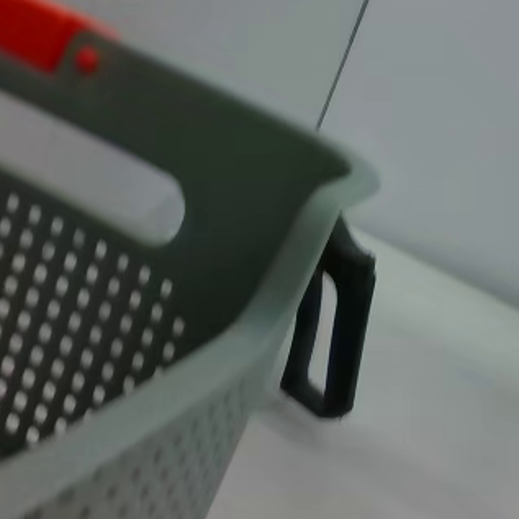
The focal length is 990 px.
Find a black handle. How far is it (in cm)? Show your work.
Position in the image: (347, 264)
Opposite edges: (313, 413), (346, 228)
Size in the image = √((346 − 313)² + (413 − 228)²) = 188 px
Real size ≈ 9.9 cm
Depth = focal length × real size / size in the image = 990 × 9.9 / 188 = 52.1 cm
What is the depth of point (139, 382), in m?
0.357
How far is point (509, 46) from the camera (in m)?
0.865
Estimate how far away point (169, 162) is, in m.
0.346
